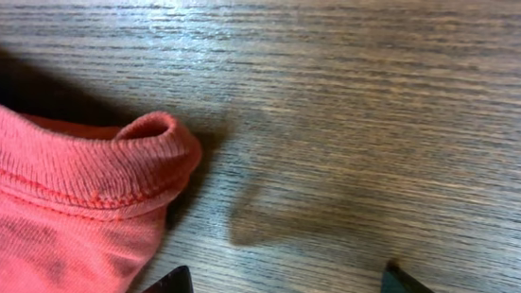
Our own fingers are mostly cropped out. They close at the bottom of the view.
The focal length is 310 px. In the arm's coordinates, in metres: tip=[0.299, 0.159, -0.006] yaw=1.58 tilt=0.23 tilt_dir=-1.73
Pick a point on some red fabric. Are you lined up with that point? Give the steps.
Red fabric: pixel (91, 180)
Going straight down, the gripper lands at: (299, 265)
Error right in the image: about -0.048 m
Error up in the image: about 0.037 m
Image right, in the arm's axes = (cos(yaw), sin(yaw)) = (cos(1.58), sin(1.58)) = (-0.009, 1.000)
Image up, in the arm's axes = (-sin(yaw), cos(yaw)) = (-1.000, -0.009)
Move = error right * image right + error up * image up = -0.048 * (-0.009, 1.000) + 0.037 * (-1.000, -0.009) = (-0.037, -0.048) m
Goal = tip + move = (0.299, 0.159) + (-0.037, -0.048) = (0.262, 0.111) m
Distance to move = sqrt((-0.037)^2 + (-0.048)^2) = 0.061 m
Lined up (within 0.02 m)? 0.061 >= 0.02, so no
